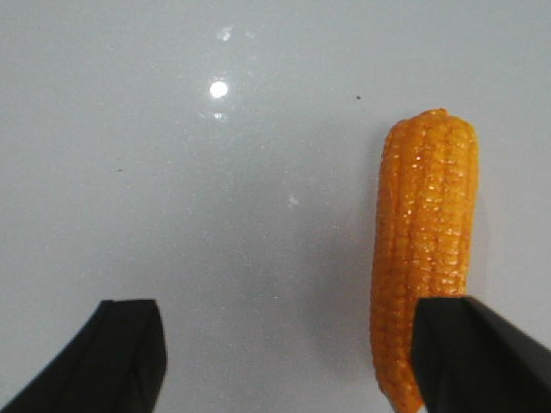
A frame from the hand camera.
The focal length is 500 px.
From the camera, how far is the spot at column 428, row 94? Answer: 279 millimetres
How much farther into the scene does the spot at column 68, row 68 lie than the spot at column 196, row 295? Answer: 48 millimetres
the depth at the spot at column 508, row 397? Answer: 82 millimetres
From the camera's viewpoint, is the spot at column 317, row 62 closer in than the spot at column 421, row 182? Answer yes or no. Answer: No
